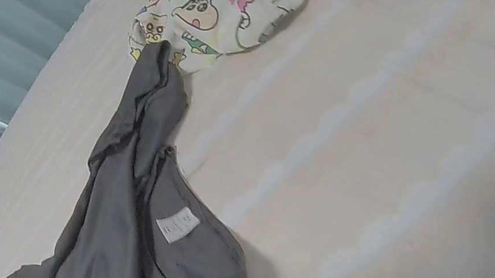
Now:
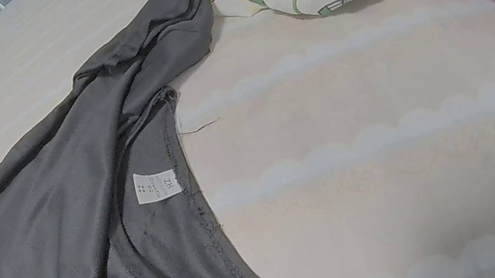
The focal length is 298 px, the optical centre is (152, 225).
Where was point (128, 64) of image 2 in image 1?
[129, 138]
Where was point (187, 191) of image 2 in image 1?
[203, 220]
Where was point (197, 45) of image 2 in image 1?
[176, 104]
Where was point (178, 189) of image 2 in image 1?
[196, 221]
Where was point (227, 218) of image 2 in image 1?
[240, 227]
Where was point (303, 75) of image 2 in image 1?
[263, 95]
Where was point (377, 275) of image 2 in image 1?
[374, 220]
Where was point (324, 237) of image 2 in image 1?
[320, 210]
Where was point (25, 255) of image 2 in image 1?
out of view
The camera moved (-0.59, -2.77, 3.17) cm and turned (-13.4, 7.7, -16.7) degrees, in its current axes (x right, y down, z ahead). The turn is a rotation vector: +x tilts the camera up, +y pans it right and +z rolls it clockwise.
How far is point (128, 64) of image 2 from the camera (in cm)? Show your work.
Same point in image 1: (129, 138)
Lens distortion: too large to triangulate
Depth ≈ 24.8 cm
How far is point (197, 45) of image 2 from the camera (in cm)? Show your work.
Same point in image 1: (176, 104)
Lens distortion: too large to triangulate
Depth ≈ 21.6 cm
